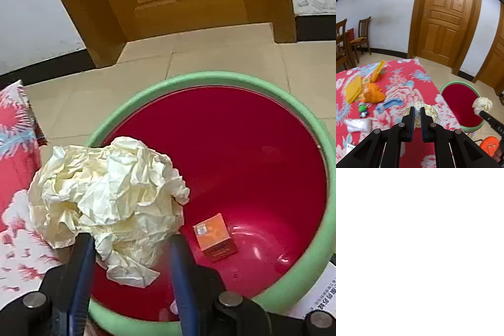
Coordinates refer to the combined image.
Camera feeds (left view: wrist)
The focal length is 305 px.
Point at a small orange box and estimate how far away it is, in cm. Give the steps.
Position in the image: (213, 238)
Opposite edges: (198, 246), (228, 233)
Apparent span = √((228 - 198)² + (246 - 233)²) = 33 px
Physical span ≈ 4.5 cm
Distance from the camera = focal length · physical span / apparent span = 305 · 4.5 / 33 = 41.6 cm
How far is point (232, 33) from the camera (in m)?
1.30
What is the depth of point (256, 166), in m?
0.34
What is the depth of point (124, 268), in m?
0.11
